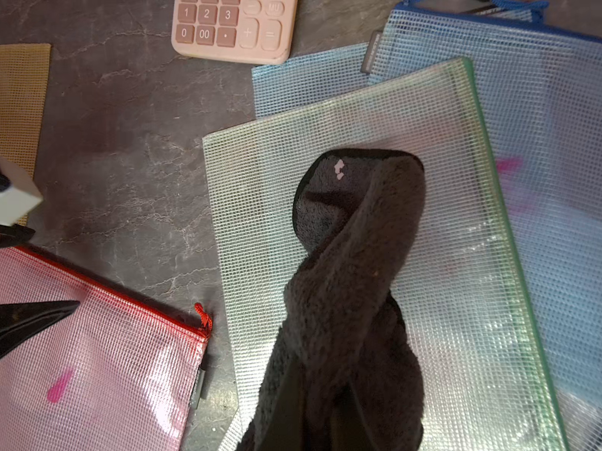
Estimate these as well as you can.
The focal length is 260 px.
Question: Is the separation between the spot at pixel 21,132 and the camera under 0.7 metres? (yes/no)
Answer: Yes

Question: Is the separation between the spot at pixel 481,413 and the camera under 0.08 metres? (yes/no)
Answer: No

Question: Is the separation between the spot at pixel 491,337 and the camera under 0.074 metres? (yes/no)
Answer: No

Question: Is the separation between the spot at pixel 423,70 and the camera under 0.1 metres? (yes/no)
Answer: No

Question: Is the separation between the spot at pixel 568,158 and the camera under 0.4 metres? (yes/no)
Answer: Yes

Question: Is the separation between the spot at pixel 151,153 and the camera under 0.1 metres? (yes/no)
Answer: No

